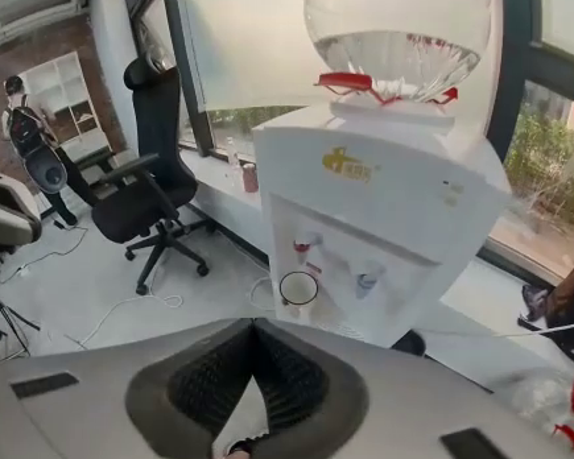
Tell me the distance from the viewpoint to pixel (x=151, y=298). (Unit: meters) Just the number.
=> 0.958
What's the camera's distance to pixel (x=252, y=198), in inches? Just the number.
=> 38.9
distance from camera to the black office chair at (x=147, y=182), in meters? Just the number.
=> 0.693
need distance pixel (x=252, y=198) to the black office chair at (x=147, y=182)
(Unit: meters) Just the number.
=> 0.503
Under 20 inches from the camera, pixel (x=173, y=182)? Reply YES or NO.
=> NO
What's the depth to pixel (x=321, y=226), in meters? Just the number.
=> 0.307
